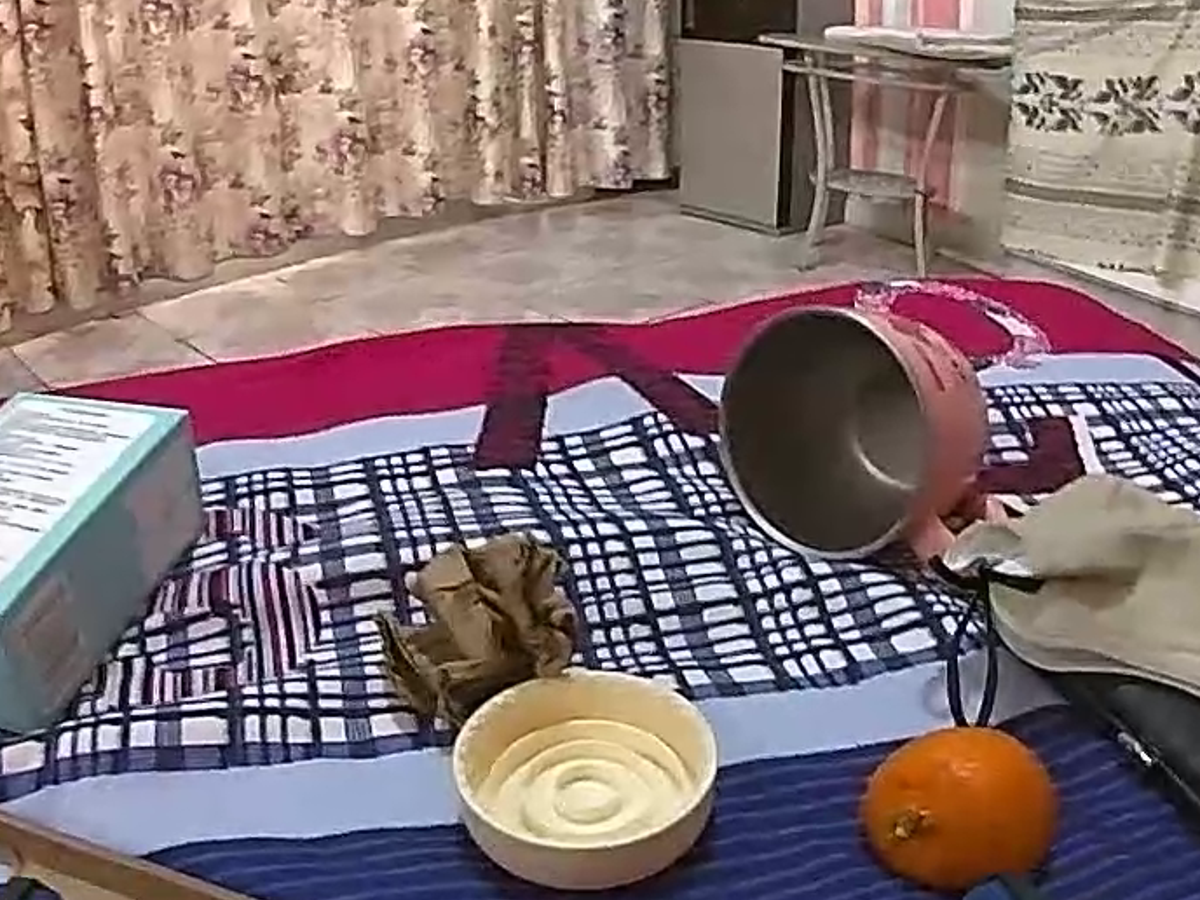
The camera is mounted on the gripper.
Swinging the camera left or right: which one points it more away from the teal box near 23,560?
Right.
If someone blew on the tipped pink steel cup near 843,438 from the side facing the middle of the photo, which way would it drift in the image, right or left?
Right.
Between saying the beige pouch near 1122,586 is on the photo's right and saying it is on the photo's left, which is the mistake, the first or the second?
The second.
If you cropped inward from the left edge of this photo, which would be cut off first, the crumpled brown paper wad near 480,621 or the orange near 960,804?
The crumpled brown paper wad.
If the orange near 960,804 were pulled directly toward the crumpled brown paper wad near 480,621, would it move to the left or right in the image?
Left.
